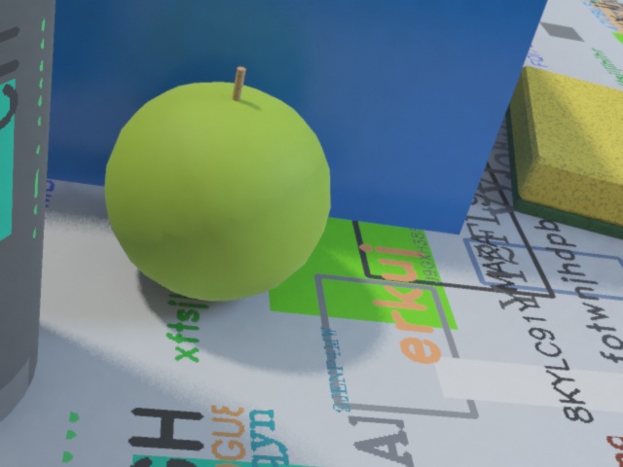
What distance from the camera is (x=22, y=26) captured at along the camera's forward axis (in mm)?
168

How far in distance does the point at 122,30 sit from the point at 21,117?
0.124m

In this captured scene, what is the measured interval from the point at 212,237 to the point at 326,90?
8.9 centimetres

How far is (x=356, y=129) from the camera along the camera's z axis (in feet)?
1.063

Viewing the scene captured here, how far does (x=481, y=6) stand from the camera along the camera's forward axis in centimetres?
30.0

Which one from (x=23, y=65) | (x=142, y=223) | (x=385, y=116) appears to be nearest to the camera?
(x=23, y=65)

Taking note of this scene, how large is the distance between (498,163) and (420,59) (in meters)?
0.121

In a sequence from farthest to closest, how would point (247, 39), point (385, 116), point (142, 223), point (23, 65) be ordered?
point (385, 116), point (247, 39), point (142, 223), point (23, 65)

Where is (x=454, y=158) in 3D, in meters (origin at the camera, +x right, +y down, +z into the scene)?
(0.054, -0.029, 0.334)

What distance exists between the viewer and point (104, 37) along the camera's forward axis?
29.6 cm

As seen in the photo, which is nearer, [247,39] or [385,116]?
[247,39]

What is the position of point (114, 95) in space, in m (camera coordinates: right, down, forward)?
(-0.070, -0.049, 0.309)

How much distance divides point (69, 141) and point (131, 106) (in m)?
0.027

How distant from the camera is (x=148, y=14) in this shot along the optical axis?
0.293m

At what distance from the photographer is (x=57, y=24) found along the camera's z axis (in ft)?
0.959

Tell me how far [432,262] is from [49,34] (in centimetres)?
19.1

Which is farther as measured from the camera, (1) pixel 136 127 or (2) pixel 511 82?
(2) pixel 511 82

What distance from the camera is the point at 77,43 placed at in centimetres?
29.7

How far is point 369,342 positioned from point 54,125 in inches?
5.37

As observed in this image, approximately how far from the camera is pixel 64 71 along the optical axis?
0.302m

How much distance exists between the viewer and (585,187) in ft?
1.210

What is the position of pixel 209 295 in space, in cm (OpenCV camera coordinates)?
(-3.1, 1.9, 26.8)

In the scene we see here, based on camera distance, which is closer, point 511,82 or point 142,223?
point 142,223
